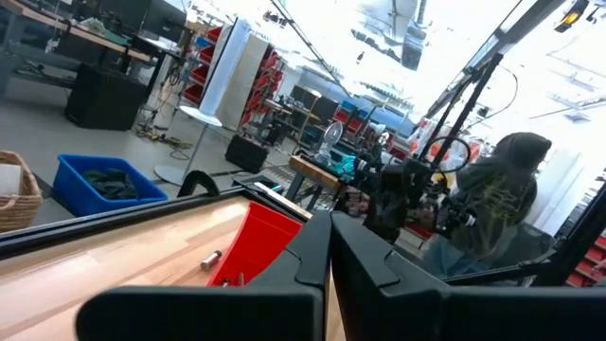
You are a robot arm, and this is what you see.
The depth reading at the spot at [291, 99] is 4.91 metres.
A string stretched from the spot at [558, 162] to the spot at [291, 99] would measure 3.59 metres.
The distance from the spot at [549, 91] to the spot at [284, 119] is 3.49 metres.
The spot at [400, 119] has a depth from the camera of 4.76 metres.
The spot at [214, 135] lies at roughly 4.97 metres from the camera.
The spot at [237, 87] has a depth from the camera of 4.66 metres.
